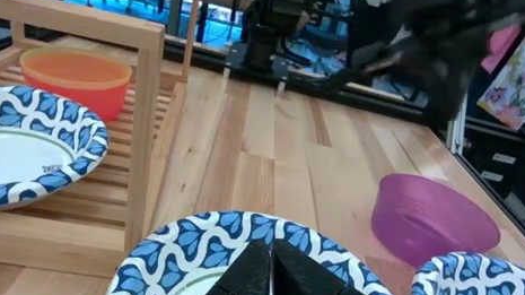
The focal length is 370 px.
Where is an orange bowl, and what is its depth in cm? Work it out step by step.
Location: (53, 75)
Endpoints: (27, 51), (124, 96)
Apparent size = sqrt((124 - 27)**2 + (96 - 51)**2) = 107 px
True size ~ 12.3 cm
Depth = focal length * true size / apparent size = 370 * 12.3 / 107 = 42.5 cm
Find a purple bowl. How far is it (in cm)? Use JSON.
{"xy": [439, 217], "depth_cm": 39.6}
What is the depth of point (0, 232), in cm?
23.8
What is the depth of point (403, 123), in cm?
73.4
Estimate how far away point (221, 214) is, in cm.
27.0
